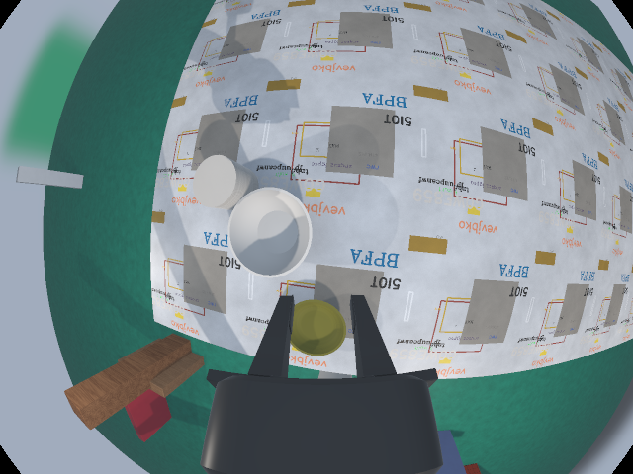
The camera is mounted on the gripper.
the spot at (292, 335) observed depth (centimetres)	28
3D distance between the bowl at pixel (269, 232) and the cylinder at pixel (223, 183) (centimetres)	9
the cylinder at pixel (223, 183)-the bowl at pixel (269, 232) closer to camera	cylinder
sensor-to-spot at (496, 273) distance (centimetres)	25
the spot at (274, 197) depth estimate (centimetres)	27
